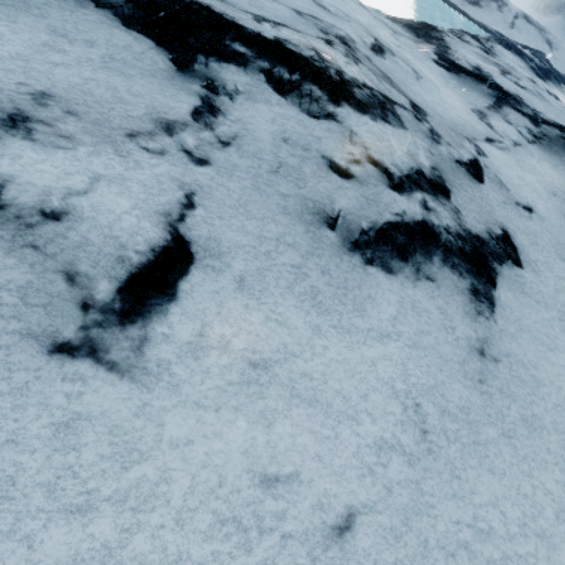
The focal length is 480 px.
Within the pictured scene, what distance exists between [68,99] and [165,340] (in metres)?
1.86

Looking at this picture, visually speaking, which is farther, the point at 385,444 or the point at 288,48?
the point at 288,48

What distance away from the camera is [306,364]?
8.89 feet

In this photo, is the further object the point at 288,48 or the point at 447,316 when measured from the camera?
the point at 288,48

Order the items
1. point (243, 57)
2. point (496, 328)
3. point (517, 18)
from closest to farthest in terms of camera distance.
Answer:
point (496, 328)
point (243, 57)
point (517, 18)

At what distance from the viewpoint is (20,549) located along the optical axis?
166 cm

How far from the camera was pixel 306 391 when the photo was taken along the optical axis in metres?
2.60

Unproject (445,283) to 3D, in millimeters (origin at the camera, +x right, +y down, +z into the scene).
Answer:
(1378, -3, 3982)

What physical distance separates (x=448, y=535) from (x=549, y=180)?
7.27 meters

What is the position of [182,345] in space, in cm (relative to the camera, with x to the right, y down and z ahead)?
(-48, 29, 238)

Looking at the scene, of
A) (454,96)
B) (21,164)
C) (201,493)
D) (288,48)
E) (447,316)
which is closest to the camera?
(201,493)

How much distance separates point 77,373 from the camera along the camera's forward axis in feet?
6.76

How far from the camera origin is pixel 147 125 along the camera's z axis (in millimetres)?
3245

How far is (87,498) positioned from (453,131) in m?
6.74

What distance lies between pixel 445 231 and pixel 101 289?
3.24 metres

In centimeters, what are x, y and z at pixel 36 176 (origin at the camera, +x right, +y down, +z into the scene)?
(-127, -57, 251)

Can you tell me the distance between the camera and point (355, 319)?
315 cm

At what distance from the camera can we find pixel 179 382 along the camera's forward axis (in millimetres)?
2264

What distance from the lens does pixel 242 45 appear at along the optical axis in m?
4.46

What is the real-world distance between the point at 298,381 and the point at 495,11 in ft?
141

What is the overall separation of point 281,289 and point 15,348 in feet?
4.73

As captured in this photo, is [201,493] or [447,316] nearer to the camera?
[201,493]

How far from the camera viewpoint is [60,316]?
7.08 feet
